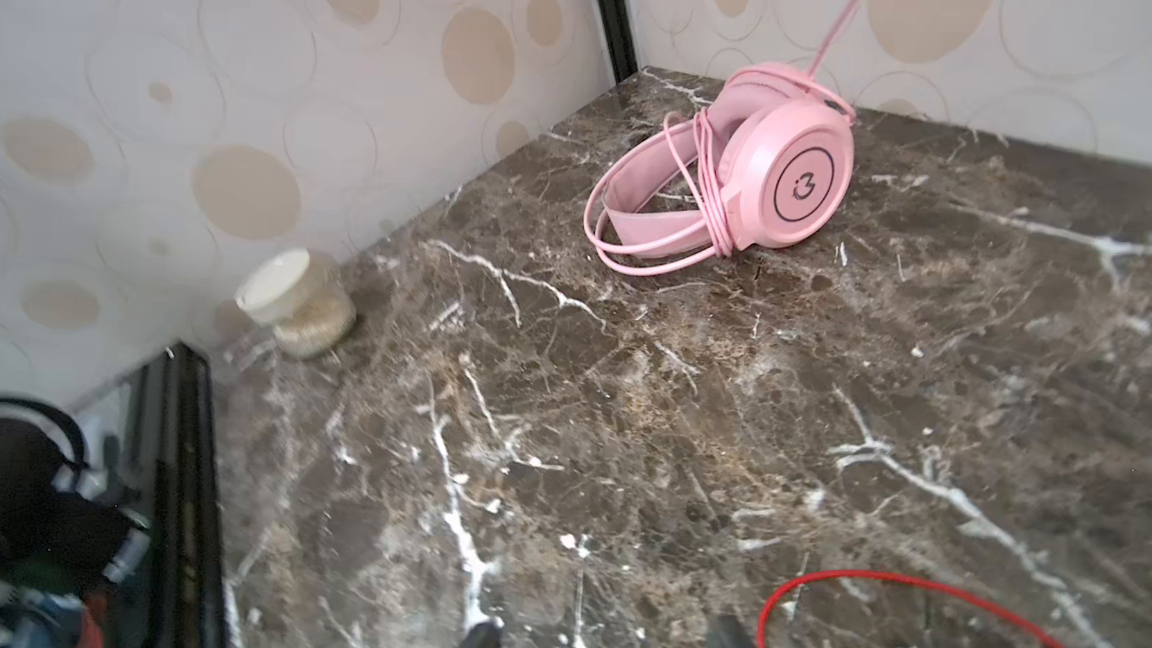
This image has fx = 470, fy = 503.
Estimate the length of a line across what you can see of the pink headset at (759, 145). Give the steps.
True size ≈ 13.8 cm
Edge pixels: (720, 92), (820, 227)
Size in pixels = √((820 - 720)² + (227 - 92)²) = 168 px
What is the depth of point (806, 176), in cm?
34.8
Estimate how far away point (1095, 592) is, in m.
0.21
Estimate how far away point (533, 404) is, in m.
0.37
